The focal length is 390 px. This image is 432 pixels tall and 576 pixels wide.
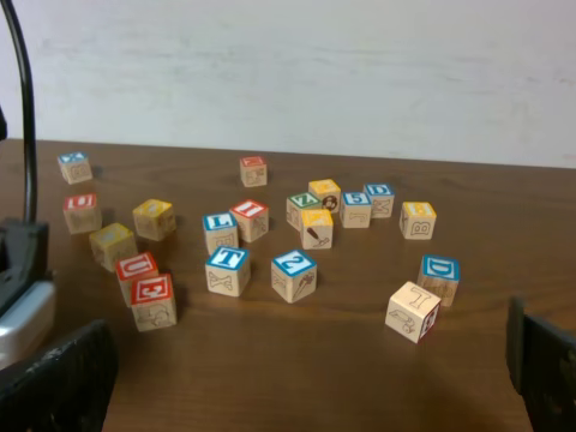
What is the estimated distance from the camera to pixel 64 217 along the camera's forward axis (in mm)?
455

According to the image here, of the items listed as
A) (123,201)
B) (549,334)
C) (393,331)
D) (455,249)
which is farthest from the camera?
(123,201)

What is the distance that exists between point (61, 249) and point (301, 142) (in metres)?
0.36

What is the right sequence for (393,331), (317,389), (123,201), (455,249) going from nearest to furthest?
1. (317,389)
2. (393,331)
3. (455,249)
4. (123,201)

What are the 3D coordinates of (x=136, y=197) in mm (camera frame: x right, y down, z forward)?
(-189, -23, 497)

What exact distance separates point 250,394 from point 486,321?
0.674 feet

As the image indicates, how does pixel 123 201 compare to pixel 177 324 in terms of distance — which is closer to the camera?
pixel 177 324

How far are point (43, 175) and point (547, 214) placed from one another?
2.182 ft

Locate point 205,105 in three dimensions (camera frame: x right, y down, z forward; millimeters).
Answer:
(-124, -169, 598)

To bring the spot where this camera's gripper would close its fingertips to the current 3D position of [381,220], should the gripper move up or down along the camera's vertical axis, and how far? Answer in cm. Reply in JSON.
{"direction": "up", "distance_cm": 2.9}

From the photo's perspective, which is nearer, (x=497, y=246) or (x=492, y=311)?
(x=492, y=311)

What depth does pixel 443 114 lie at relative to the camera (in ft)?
1.88

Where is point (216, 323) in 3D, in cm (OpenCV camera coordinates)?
(-5.8, 8.8, 32.1)

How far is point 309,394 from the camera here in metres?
0.27

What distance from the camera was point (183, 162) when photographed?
1.930 ft

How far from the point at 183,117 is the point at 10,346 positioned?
0.49 meters

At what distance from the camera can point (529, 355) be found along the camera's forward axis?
0.280 ft

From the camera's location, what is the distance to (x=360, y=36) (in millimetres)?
529

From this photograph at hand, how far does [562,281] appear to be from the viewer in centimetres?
36.5

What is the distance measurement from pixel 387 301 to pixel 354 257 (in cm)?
6.7

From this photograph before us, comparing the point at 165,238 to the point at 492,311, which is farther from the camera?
the point at 165,238

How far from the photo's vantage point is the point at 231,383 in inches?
10.83

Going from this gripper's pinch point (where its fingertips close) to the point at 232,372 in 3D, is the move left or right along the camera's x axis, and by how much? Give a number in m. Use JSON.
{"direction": "left", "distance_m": 0.045}

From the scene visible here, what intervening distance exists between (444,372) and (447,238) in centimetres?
18.2

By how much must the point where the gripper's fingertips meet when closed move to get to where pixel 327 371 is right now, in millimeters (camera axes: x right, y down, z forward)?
(24, 78, 187)

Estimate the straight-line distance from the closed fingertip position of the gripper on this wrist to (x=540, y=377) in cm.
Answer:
5.2

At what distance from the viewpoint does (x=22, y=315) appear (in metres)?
0.18
